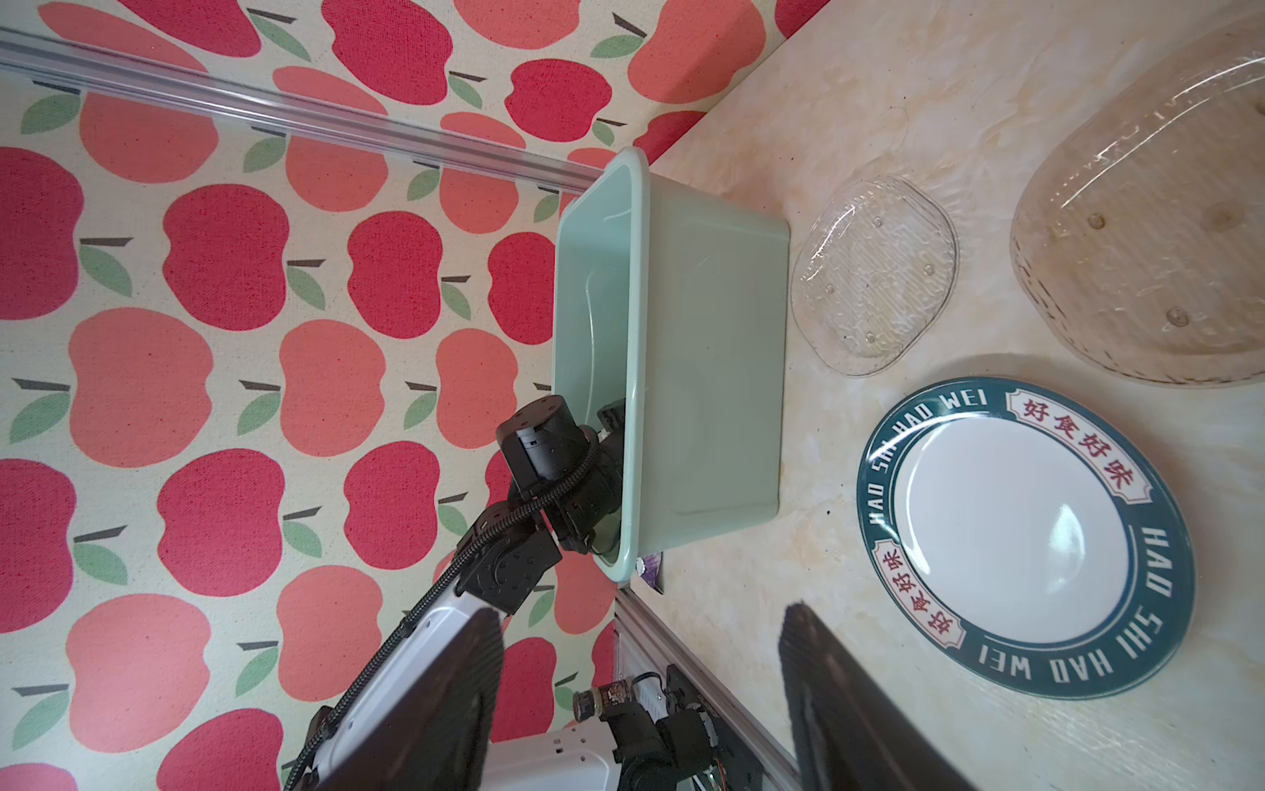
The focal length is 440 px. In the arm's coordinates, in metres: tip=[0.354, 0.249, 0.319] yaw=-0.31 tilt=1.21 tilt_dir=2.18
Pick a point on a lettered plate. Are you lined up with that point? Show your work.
Lettered plate: at (1021, 517)
Going straight down, the gripper lands at: (1165, 518)
Error right in the image ~ -0.066 m
Error up in the image ~ -0.010 m
Image right, in the arm's axes = (cos(yaw), sin(yaw)) = (cos(-0.31), sin(-0.31)) = (0.952, -0.305)
Image up, in the arm's axes = (-sin(yaw), cos(yaw)) = (0.305, 0.952)
Move = error right * image right + error up * image up = -0.066 * (0.952, -0.305) + (-0.010) * (0.305, 0.952) = (-0.066, 0.011) m
New position = tip + move = (0.354, 0.249) + (-0.066, 0.011) = (0.288, 0.260) m
Distance to move = sqrt((-0.066)**2 + 0.011**2) = 0.067 m
Lined up (within 0.02 m)? 0.067 >= 0.02, so no
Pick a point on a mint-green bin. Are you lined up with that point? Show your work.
Mint-green bin: at (669, 292)
Going straight down, the gripper lands at: (1165, 518)
Error right in the image ~ -0.233 m
Error up in the image ~ 0.156 m
Image right, in the arm's axes = (cos(yaw), sin(yaw)) = (cos(-0.31), sin(-0.31)) = (0.952, -0.305)
Image up, in the arm's axes = (-sin(yaw), cos(yaw)) = (0.305, 0.952)
Move = error right * image right + error up * image up = -0.233 * (0.952, -0.305) + 0.156 * (0.305, 0.952) = (-0.174, 0.220) m
New position = tip + move = (0.354, 0.249) + (-0.174, 0.220) = (0.180, 0.469) m
Distance to move = sqrt((-0.174)**2 + 0.220**2) = 0.280 m
Lined up (within 0.02 m)? 0.280 >= 0.02, so no
